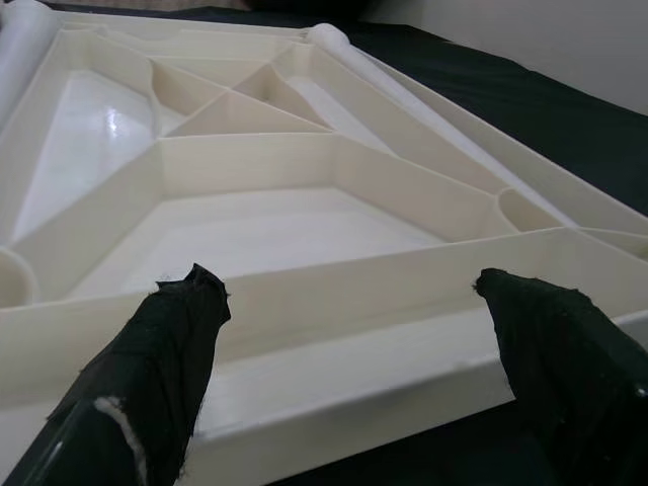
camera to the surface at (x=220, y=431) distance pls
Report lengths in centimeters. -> 8.4
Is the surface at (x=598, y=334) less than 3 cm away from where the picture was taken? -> No.
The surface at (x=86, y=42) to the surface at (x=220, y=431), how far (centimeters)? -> 36.6
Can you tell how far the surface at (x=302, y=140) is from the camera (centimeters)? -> 22.3
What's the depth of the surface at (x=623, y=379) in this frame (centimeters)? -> 5.9
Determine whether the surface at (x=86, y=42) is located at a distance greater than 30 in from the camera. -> No.
